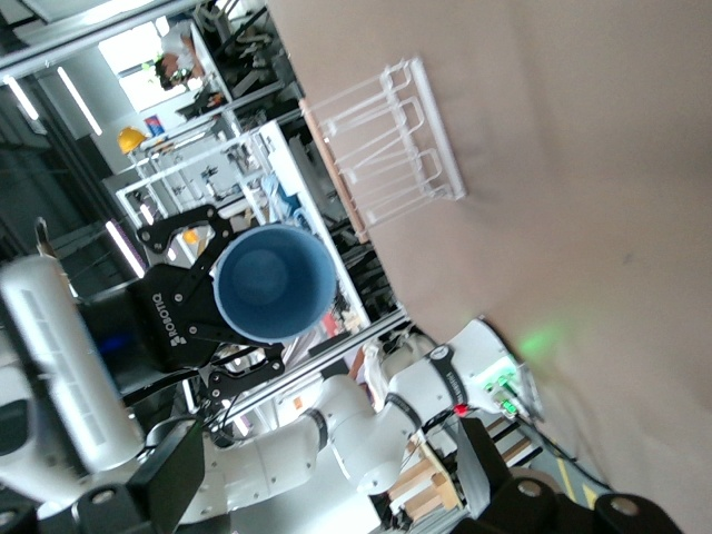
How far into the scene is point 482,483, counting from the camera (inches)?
Approximately 4.6 in
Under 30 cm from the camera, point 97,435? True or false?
True
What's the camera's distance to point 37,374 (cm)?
Approximately 23.3 cm
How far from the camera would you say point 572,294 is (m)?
Approximately 0.597 m
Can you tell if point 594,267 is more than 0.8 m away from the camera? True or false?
False
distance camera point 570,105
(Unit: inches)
Approximately 17.2 in
